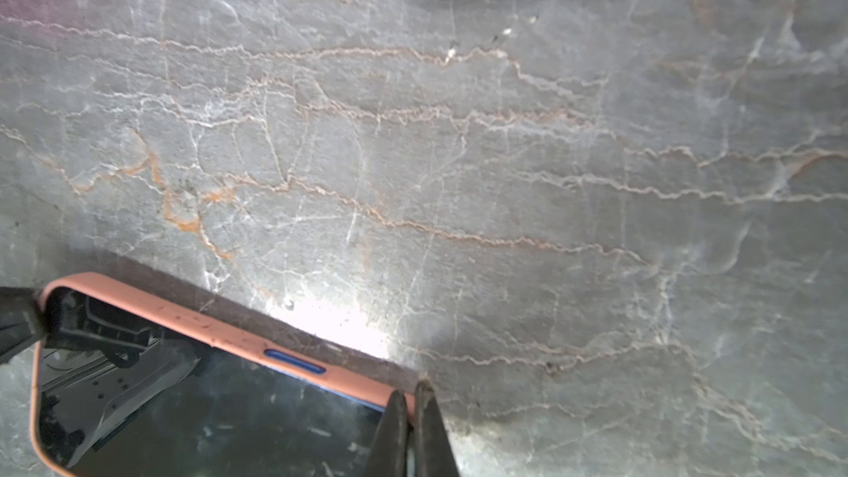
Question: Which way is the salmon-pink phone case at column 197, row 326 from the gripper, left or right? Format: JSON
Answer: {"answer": "left"}

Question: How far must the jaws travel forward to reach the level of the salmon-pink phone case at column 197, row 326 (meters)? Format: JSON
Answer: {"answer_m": 0.022}

